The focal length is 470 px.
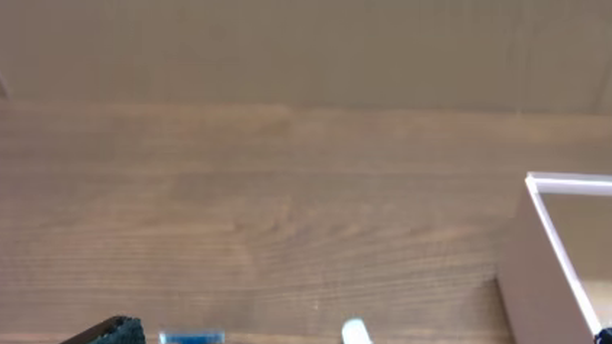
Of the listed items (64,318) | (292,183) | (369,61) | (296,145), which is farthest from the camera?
(369,61)

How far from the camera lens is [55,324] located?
36.0cm

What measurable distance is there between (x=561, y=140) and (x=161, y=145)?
1.597 ft

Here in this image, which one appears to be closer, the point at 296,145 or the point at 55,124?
the point at 296,145

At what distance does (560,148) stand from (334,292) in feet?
1.174

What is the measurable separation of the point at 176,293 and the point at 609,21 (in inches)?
22.98

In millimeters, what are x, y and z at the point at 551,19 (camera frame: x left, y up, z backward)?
(-306, 190, -554)

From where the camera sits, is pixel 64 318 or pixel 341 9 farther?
pixel 341 9

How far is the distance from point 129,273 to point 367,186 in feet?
0.772

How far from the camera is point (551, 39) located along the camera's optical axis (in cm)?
56.8

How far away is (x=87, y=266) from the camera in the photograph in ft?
1.337

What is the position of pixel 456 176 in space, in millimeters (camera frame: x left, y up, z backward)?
(-165, -5, -503)

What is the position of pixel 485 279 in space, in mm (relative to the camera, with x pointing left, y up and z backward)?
(-150, -90, -377)

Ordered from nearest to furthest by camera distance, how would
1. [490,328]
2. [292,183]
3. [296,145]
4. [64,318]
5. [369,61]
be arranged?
[490,328] → [64,318] → [292,183] → [296,145] → [369,61]

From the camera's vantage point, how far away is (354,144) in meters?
0.561

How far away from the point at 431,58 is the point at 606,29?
0.742 feet

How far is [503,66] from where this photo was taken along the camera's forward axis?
592mm

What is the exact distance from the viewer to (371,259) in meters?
0.403

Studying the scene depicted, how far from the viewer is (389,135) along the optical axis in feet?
1.892

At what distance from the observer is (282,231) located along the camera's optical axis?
43.6 centimetres

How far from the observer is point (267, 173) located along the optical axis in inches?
20.17

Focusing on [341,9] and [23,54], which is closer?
[341,9]

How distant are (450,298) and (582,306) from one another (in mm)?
141
